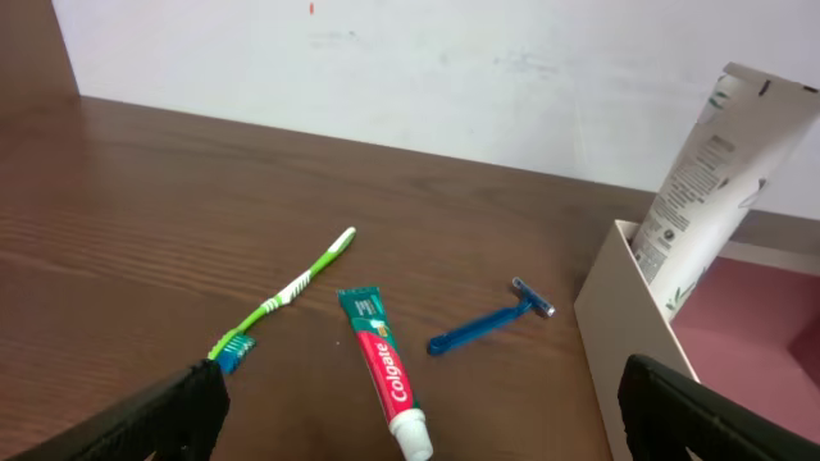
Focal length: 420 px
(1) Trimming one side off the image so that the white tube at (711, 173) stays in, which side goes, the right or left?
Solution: left
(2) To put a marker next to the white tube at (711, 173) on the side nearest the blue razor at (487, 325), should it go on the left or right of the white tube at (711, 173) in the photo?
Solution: left
